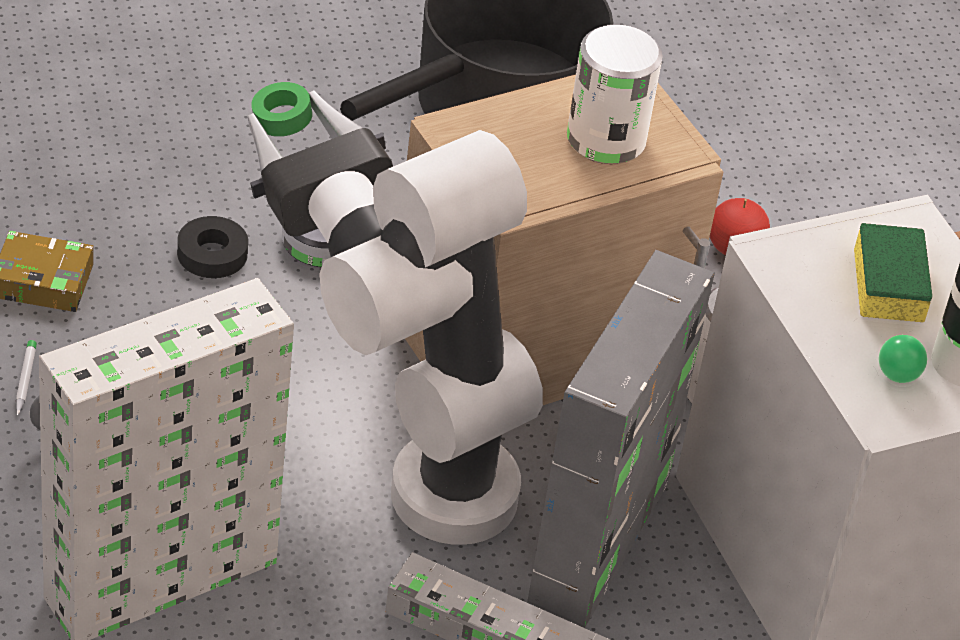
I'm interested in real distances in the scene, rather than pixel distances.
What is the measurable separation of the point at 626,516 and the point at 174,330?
45.9cm

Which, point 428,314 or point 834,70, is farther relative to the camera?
point 834,70

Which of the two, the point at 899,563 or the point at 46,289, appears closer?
the point at 899,563

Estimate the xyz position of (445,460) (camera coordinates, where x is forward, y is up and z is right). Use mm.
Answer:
(2390, -124, -30)

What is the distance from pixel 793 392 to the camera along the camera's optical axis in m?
2.287

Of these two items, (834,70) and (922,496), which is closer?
(922,496)

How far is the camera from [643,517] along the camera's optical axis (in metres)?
2.490

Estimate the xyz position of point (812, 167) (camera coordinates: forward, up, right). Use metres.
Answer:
(2.897, 0.163, 0.356)

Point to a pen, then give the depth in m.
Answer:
(25, 374), 2.557 m

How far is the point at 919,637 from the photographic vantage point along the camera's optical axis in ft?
7.934

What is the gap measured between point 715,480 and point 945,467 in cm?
29.2

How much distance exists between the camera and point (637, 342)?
2.282 meters

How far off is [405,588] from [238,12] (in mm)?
857

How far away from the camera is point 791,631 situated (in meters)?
2.388

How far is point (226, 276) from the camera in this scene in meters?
2.689

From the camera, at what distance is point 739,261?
2.334 m

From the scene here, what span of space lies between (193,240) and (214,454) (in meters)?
0.463

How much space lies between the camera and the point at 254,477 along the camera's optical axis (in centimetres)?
233.0

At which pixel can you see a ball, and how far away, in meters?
(902, 358), 2.216 meters
